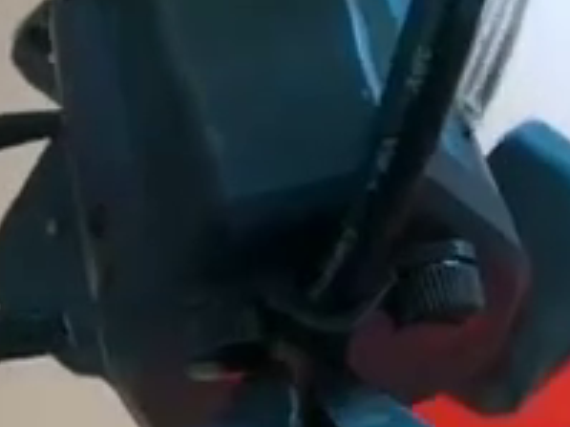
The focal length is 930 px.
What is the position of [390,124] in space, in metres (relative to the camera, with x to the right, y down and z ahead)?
(0.011, -0.009, 0.103)

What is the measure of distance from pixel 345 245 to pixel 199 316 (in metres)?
0.020

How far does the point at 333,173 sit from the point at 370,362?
0.029m

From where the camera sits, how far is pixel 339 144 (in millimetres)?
105

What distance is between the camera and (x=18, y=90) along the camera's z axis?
528 millimetres

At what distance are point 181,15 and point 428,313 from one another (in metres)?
0.046

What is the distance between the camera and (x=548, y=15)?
0.531m

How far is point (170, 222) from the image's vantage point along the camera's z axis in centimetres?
10.8

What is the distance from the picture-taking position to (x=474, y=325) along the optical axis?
12.7 centimetres

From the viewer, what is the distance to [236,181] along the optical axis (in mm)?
103

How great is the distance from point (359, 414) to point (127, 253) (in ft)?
0.127

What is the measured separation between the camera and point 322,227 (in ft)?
0.343

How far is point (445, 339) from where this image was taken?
125 millimetres

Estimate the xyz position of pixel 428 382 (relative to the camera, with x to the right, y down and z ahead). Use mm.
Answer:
(20, 24, 133)

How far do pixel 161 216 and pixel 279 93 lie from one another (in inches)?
0.78

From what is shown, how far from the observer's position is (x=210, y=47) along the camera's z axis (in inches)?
4.29

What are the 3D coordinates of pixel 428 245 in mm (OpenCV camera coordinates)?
(17, 4, 116)

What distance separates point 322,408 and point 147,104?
4.4cm
